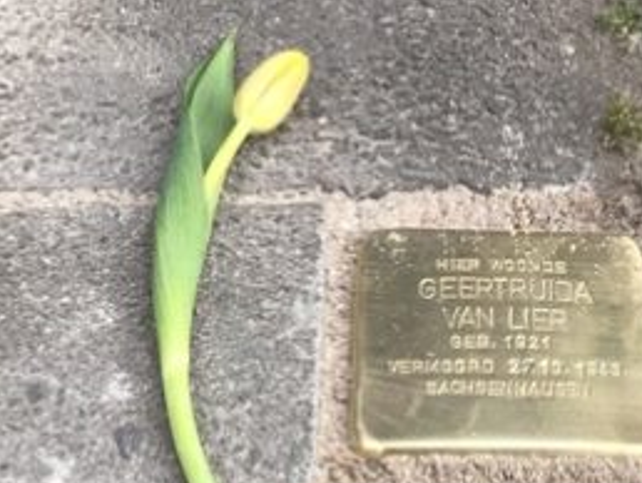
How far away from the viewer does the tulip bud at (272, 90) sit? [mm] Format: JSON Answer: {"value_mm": 788}
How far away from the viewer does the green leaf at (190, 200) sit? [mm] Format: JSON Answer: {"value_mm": 735}
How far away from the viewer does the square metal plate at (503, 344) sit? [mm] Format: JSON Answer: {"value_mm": 744}
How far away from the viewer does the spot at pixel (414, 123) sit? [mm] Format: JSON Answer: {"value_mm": 822}
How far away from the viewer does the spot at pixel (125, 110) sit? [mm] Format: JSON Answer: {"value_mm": 814}
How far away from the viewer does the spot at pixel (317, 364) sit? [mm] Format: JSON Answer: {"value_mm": 750}
